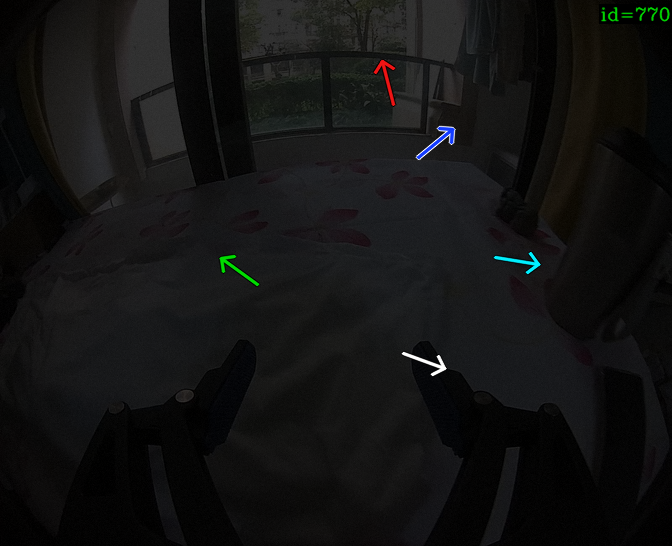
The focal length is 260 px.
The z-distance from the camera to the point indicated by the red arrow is 1.30 m.
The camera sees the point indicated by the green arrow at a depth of 0.26 m.
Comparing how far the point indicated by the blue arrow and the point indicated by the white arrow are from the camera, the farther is the point indicated by the blue arrow.
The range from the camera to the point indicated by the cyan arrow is 0.21 m.
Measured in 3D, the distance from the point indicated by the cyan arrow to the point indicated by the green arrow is 0.34 m.
